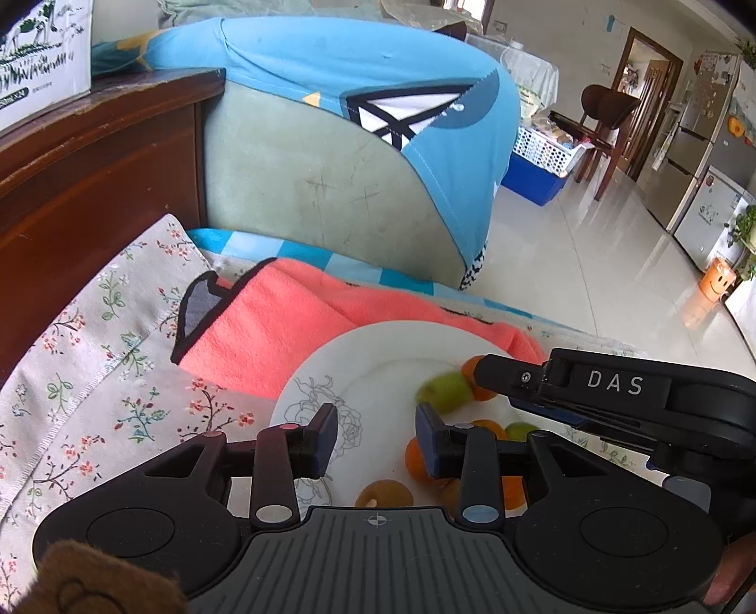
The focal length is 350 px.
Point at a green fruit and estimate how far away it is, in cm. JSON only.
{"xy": [447, 391], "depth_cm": 23.0}
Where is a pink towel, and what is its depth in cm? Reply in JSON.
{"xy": [245, 337], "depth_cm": 22.6}
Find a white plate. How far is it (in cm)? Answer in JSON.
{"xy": [371, 371], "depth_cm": 23.9}
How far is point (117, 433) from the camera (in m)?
0.18
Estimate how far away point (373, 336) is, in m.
0.25
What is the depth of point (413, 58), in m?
0.23
